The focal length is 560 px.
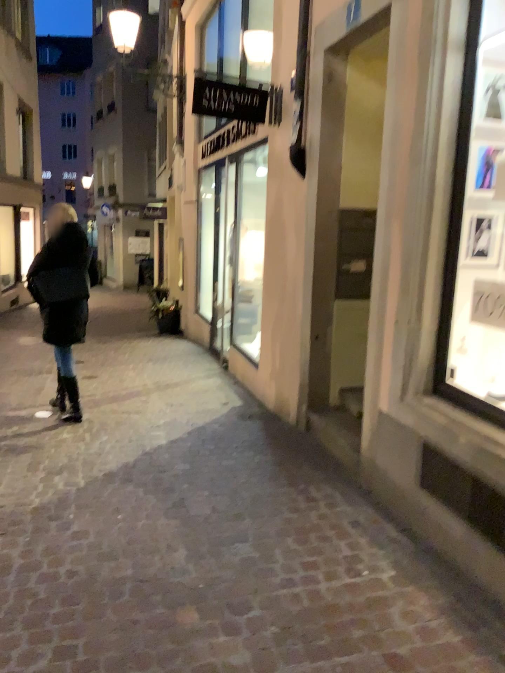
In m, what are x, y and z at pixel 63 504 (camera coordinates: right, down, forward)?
(-1.00, 0.93, 2.96)

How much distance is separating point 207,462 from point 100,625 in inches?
61.1

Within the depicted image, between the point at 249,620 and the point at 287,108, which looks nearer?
the point at 249,620

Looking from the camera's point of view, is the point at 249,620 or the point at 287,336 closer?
the point at 249,620

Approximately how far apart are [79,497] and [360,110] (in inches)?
121

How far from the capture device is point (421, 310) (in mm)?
2779

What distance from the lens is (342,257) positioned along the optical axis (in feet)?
13.5

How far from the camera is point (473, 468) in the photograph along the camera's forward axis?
7.81ft

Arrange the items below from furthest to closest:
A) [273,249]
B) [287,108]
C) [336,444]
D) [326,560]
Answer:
1. [273,249]
2. [287,108]
3. [336,444]
4. [326,560]

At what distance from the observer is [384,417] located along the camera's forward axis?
3133 mm

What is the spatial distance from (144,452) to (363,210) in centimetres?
226

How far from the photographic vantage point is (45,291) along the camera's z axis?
167 inches

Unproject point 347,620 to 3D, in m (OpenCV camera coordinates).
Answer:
(0.35, 1.07, 2.05)

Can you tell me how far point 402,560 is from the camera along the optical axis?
244cm

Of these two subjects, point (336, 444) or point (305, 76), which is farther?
point (305, 76)

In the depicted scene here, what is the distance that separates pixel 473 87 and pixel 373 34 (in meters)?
1.24

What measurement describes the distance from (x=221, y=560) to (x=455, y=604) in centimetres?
96

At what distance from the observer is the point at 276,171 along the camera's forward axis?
15.2 ft

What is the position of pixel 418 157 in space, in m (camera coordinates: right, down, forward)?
(0.80, -0.82, 2.68)

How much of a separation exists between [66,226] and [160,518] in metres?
2.48

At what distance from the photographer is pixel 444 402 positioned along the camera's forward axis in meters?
2.65

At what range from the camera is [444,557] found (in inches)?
96.7

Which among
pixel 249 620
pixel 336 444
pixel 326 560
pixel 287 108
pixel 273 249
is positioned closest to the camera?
pixel 249 620
